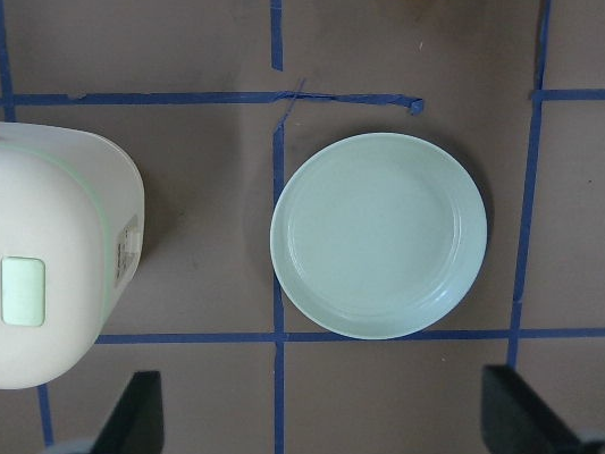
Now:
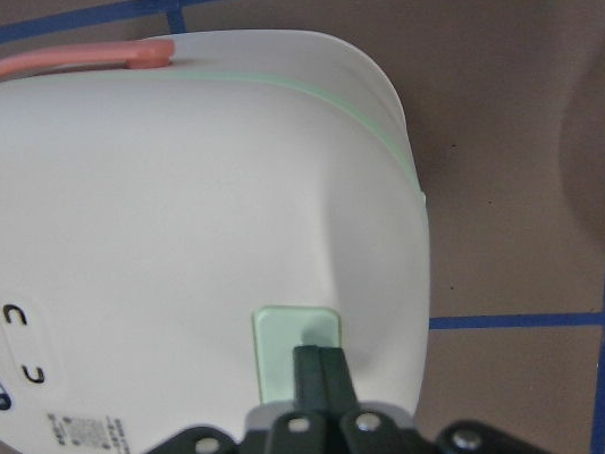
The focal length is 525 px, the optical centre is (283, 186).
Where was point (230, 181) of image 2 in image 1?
out of view
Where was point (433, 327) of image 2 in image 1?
[167, 341]
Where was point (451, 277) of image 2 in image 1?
[179, 304]
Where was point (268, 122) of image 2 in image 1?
[21, 169]
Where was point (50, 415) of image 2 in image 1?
out of view
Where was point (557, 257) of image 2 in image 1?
[244, 292]
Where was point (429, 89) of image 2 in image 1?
[167, 177]
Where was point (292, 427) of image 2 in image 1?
on the gripper
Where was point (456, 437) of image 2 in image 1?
on the gripper
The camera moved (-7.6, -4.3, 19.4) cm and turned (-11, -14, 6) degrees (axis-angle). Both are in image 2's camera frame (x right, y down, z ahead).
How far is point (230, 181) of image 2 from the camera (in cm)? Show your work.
Match in image 1: out of view, so can't triangulate
Estimated depth ≈ 14.1 cm
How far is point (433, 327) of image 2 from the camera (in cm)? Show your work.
Match in image 1: (167, 341)
Lens distortion: small
Without the rotation = (167, 341) rotated by (11, 14, -6) degrees = (310, 238)
Shift in x = 310 - 433 = -123 px
Pixels from centre = 310 - 283 = 27 px
Depth = (focal length × move right - pixels from centre × move ahead) / shift = (525 × (-7.6) - 27 × 19.4) / (-123) = (-3990 - 523.8) / (-123) = -4513.8 / (-123) = 36.7 cm
